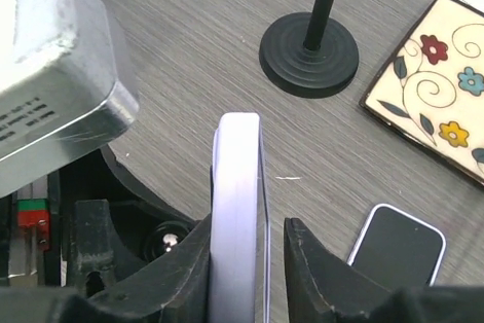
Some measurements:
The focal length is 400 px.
Which item is farther from the fingertips of the robot's gripper, the flat-lying phone or the stand seen at <307, 50>? the stand
Is the floral plate seen at <470, 88> located left or right of the gripper in the camera view? right
The flat-lying phone won't move. To reach it, does the floral plate seen at <470, 88> go up or down in the image? down
